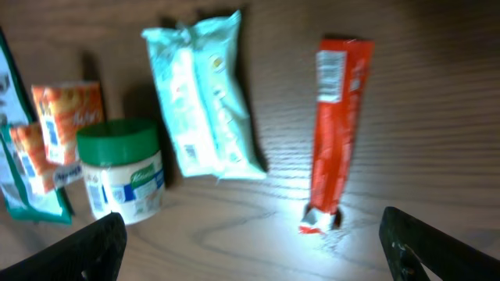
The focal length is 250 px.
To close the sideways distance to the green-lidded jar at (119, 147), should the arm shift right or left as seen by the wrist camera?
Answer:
left
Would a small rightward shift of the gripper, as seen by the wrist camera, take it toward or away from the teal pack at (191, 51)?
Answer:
away from
